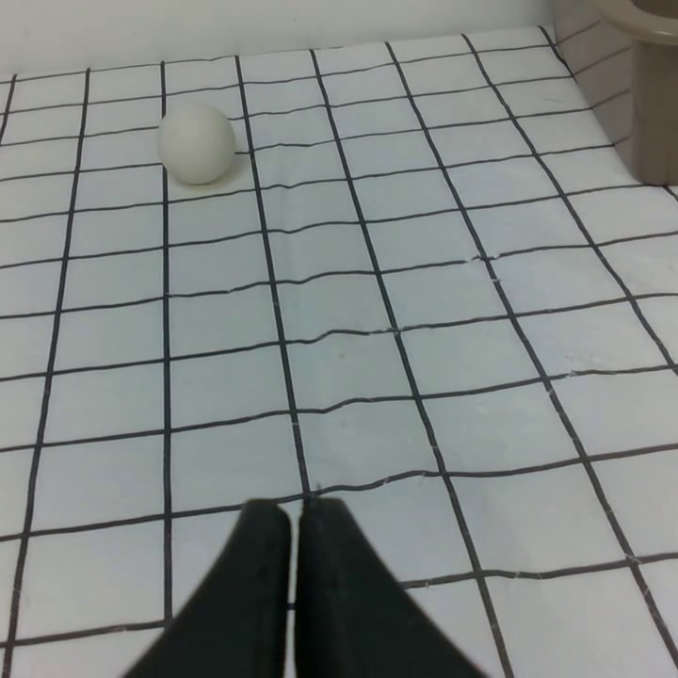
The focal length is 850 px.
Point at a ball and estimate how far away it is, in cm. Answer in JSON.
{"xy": [198, 144], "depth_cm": 42.3}
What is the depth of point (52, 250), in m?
0.403
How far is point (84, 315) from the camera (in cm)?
36.6
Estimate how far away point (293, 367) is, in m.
0.334
